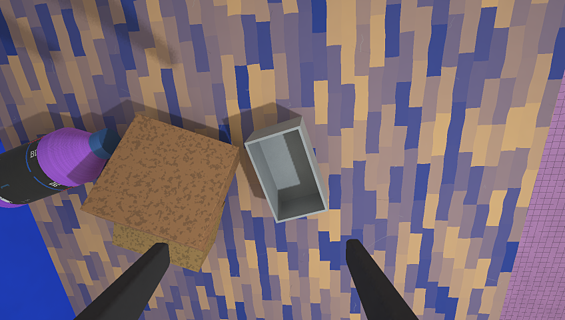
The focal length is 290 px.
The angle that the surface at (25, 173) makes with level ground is 5°.
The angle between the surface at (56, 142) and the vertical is 37°.
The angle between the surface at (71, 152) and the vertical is 56°.
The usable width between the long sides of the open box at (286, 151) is 51 mm.
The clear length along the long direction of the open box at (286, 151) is 87 mm.
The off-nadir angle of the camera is 22°.
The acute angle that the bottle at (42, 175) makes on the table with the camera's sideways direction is 21°.
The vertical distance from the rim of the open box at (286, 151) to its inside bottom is 41 mm.
